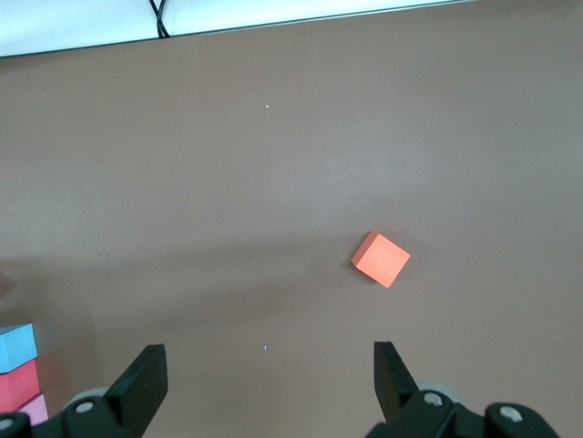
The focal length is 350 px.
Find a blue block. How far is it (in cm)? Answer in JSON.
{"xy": [16, 338], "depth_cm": 58.3}
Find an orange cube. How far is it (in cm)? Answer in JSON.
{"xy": [379, 257], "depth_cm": 53.0}
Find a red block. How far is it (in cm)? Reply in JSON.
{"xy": [19, 383], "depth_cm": 58.4}
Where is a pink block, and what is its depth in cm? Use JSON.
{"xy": [37, 403], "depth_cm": 60.9}
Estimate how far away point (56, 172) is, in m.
0.60
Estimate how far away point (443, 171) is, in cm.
57.9
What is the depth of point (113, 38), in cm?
59.1
